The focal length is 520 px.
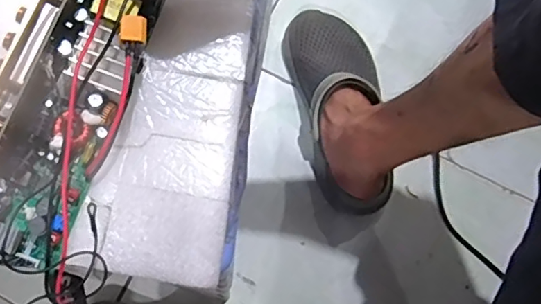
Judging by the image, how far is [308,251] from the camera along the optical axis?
0.66 metres

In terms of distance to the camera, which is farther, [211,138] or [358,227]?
[358,227]

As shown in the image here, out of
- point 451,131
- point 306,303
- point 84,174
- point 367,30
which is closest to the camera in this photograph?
point 84,174

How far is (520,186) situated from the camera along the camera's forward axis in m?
0.71

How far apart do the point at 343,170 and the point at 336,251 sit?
0.350 feet

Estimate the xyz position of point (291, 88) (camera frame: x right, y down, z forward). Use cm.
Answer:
(2.5, -8.4, 69.2)

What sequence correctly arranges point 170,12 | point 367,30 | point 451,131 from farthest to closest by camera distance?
point 367,30 > point 451,131 > point 170,12

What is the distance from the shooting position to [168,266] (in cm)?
31.4

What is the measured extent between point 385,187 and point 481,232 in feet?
0.47

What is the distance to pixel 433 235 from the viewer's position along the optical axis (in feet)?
2.25

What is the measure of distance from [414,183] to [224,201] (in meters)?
0.42

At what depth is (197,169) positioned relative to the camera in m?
0.33

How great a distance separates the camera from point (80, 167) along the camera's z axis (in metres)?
0.31

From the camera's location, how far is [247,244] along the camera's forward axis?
25.38 inches

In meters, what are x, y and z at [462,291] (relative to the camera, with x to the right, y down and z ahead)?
(0.213, 0.156, 0.673)

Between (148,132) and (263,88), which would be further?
(263,88)

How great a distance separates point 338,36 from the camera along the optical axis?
0.66 metres

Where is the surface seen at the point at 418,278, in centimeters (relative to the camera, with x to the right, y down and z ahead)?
(16.5, 14.4, 66.9)

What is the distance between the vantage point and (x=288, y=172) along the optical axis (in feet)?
2.19

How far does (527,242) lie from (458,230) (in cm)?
28.6

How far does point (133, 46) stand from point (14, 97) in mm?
76

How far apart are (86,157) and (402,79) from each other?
49.7 cm

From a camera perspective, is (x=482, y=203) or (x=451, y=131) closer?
(x=451, y=131)
